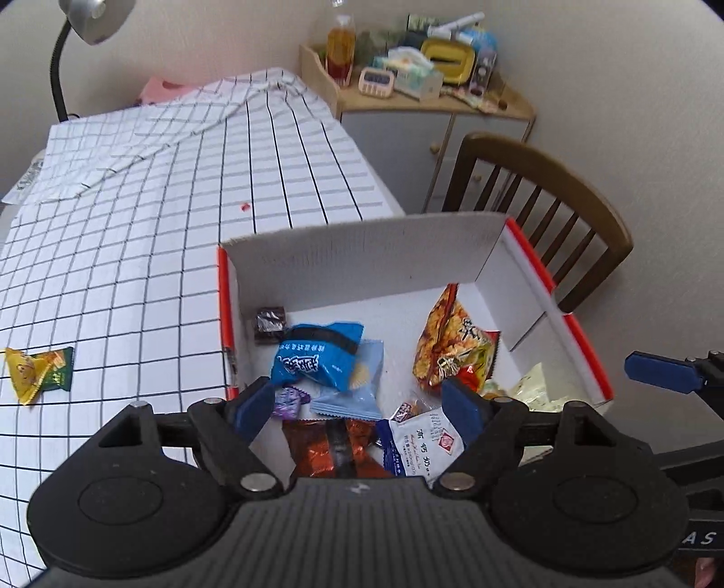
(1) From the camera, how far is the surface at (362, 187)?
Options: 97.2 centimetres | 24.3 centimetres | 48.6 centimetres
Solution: 48.6 centimetres
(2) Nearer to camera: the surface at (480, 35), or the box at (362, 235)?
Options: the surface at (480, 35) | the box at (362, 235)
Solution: the box at (362, 235)
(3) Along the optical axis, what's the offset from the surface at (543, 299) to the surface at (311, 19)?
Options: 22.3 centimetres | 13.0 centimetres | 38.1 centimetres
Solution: 38.1 centimetres
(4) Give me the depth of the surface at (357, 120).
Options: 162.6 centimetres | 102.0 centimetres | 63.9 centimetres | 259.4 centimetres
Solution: 63.9 centimetres
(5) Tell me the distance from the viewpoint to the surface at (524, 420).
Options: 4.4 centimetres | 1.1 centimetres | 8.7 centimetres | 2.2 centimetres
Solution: 8.7 centimetres
